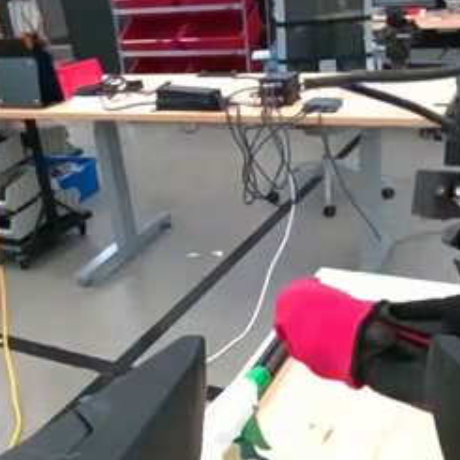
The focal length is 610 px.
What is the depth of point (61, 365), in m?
2.219
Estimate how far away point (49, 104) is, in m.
2.457
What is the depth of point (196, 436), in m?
0.098
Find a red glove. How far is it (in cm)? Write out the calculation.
Position in the image: (322, 320)
Edge pixels: (310, 369), (337, 289)
Size in the image = sqrt((337 - 310)^2 + (369 - 289)^2) = 84 px
Actual size: about 5.9 cm
Distance = focal length * actual size / size in the image = 610 * 5.9 / 84 = 42.8 cm
